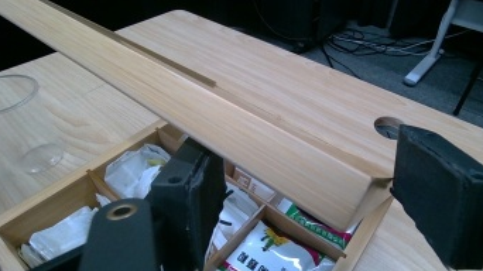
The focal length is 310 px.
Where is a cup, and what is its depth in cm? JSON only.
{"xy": [24, 146], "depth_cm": 32.4}
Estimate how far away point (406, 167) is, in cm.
9.1
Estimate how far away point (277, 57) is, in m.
0.569
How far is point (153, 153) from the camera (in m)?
0.285
